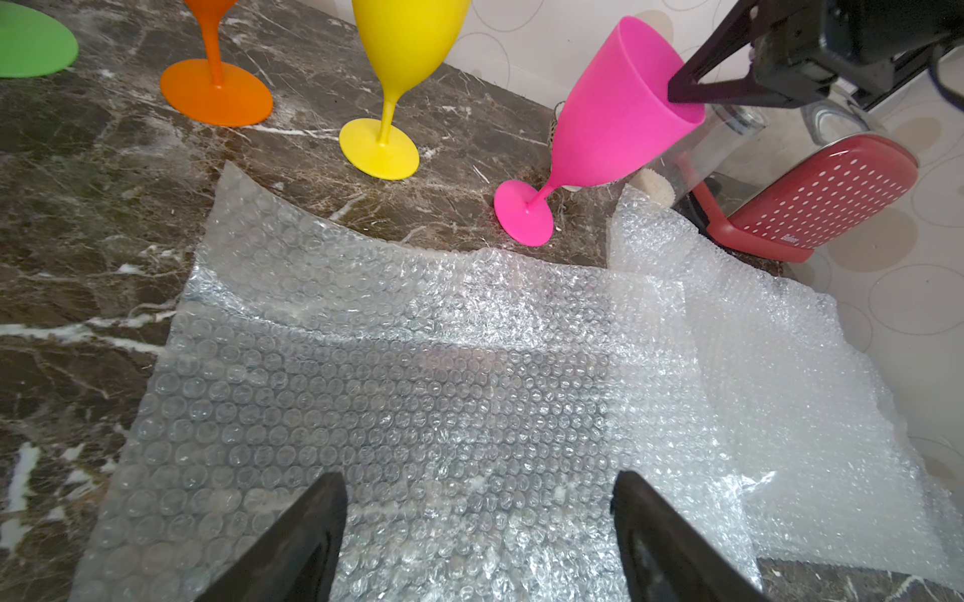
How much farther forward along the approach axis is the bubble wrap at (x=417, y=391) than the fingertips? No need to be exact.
12 cm from the fingertips.
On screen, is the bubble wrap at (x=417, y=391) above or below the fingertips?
The bubble wrap at (x=417, y=391) appears above the fingertips in the picture.
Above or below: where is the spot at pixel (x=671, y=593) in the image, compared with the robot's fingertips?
The spot at pixel (x=671, y=593) appears below the robot's fingertips in the image.
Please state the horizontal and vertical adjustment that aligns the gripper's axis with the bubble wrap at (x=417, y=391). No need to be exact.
Move 4 cm to the left and 7 cm down.
